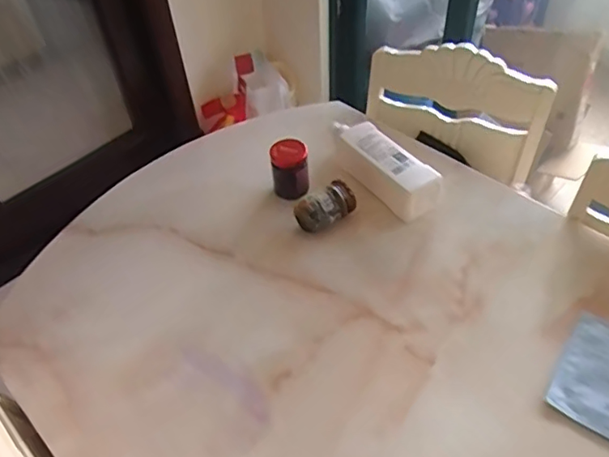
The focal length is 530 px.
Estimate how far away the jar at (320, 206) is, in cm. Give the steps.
Edge pixels: (297, 223), (353, 191)
Real span ≈ 11.1 cm
Span in the image = √((353 - 297)² + (223 - 191)²) = 64 px
Distance from the camera = focal length · real span / span in the image = 530 · 11.1 / 64 = 91.9 cm
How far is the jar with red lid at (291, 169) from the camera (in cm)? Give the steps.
Edge pixels: (287, 138), (290, 200)
Real span ≈ 11.3 cm
Span in the image = √((290 - 287)² + (200 - 138)²) = 62 px
Distance from the camera = focal length · real span / span in the image = 530 · 11.3 / 62 = 96.6 cm
